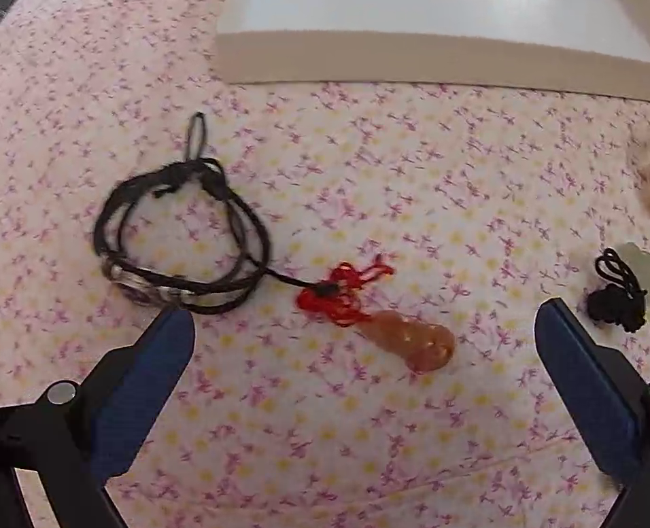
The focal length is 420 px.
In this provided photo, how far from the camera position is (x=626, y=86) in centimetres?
19.3

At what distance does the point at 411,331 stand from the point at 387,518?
0.070 m

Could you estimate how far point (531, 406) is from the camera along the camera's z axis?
140mm

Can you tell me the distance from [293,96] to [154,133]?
0.074m

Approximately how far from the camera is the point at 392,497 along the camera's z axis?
129mm

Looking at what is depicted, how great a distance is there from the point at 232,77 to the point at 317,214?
9.1 centimetres

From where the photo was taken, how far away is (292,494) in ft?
0.428

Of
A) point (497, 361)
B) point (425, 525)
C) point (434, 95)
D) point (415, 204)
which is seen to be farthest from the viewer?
point (434, 95)

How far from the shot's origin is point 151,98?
202 millimetres

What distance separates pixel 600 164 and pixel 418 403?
156mm

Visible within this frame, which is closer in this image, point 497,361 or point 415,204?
point 497,361

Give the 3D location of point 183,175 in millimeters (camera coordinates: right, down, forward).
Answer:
(-61, -36, 171)

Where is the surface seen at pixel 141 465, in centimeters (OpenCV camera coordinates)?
(-6.8, 7.7, 13.2)

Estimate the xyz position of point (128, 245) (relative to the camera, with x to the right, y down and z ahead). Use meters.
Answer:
(-0.085, -0.005, 0.168)

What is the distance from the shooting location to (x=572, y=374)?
8.8 cm

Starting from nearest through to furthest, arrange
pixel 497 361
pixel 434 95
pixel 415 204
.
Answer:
pixel 497 361 → pixel 415 204 → pixel 434 95

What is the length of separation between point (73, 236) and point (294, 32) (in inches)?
5.51

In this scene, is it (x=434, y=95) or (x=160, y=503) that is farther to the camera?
(x=434, y=95)

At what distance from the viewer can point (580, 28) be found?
232 mm

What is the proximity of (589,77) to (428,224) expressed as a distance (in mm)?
141

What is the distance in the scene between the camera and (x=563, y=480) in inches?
4.98

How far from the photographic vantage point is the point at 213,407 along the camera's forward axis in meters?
0.143

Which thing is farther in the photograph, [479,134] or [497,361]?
[479,134]
